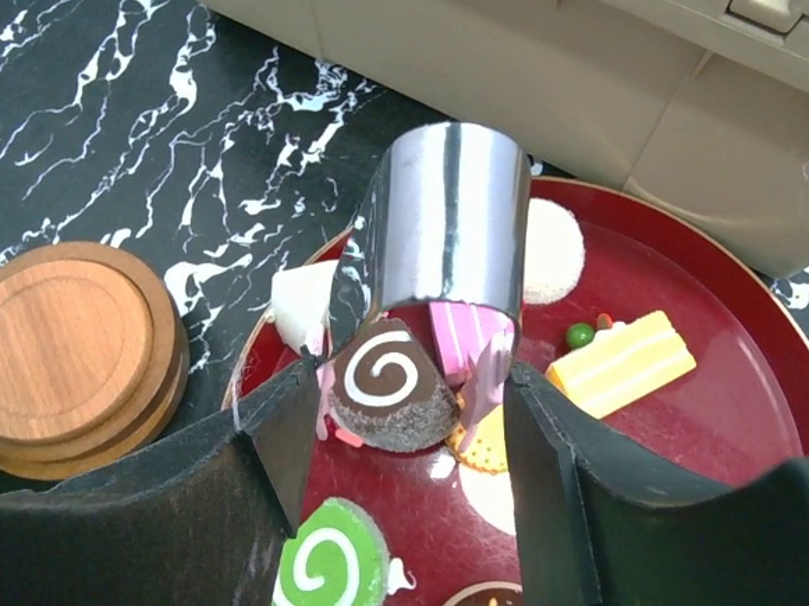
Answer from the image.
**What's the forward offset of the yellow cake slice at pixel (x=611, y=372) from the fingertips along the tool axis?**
0.08 meters

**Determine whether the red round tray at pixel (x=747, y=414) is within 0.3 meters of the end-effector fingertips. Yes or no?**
yes

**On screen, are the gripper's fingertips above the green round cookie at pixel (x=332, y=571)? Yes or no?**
yes

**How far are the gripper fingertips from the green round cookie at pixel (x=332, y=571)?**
0.14 meters

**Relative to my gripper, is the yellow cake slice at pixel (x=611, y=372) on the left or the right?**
right

